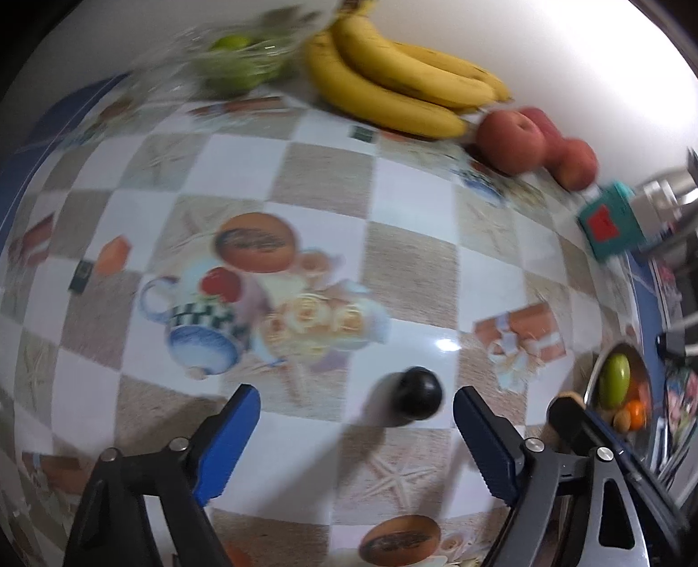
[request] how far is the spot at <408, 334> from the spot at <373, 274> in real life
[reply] About 0.041m
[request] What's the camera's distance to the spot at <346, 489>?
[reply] About 0.116m
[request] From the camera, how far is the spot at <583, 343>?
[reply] About 0.185m
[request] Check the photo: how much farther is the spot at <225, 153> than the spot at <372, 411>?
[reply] About 0.041m
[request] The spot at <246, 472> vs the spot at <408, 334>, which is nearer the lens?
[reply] The spot at <246, 472>
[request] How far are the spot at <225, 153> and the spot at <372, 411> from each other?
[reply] About 0.202m
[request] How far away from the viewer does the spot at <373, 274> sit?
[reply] About 0.164m
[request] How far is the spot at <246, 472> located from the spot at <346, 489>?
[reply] About 0.054m
